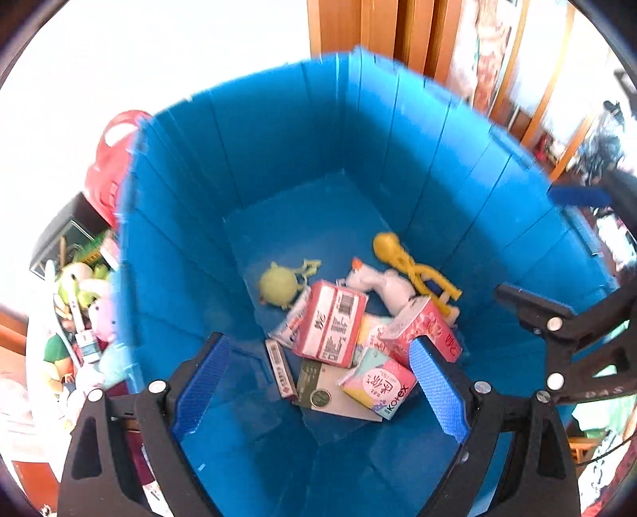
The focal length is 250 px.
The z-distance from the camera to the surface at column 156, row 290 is 6.2 inches.
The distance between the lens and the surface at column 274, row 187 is 20.2 inches.
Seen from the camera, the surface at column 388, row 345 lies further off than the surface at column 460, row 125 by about 3.6 inches.
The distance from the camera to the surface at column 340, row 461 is 9.5 inches.
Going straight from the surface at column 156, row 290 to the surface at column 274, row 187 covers 16.0 inches.
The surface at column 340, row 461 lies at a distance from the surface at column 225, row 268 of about 13.0 inches.
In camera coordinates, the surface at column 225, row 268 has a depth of 14.6 inches.
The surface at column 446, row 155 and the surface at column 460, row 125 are 2.0 inches apart.
